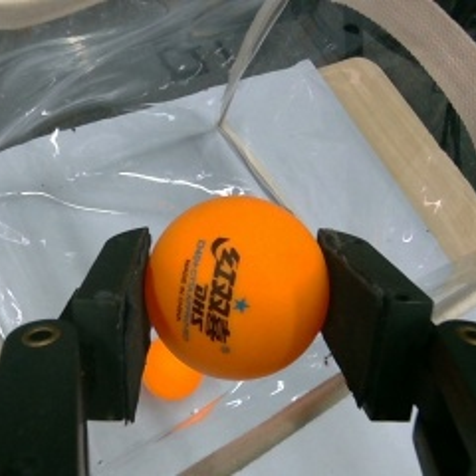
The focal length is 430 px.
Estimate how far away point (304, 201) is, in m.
0.363
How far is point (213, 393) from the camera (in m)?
0.292
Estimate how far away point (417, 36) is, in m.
0.224
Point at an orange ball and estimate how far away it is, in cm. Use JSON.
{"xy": [237, 282], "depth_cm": 6.7}
